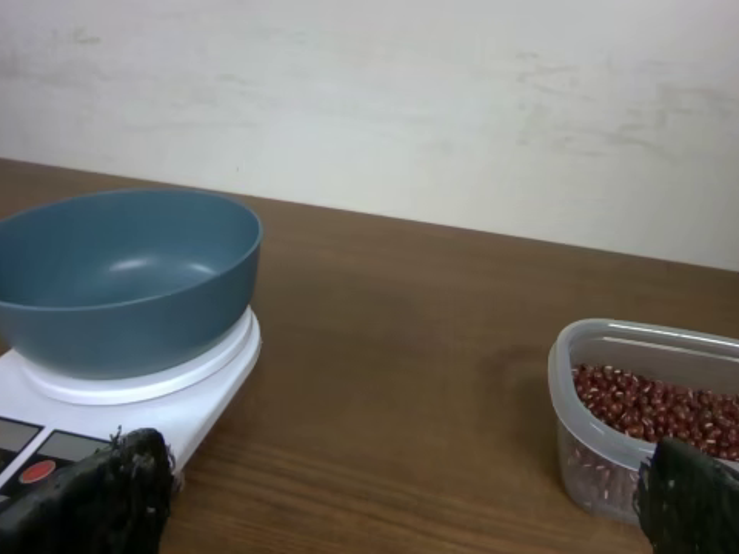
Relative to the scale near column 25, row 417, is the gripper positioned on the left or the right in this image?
right

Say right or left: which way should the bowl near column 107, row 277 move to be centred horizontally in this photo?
right

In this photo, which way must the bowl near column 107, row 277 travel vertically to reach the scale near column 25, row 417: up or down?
down

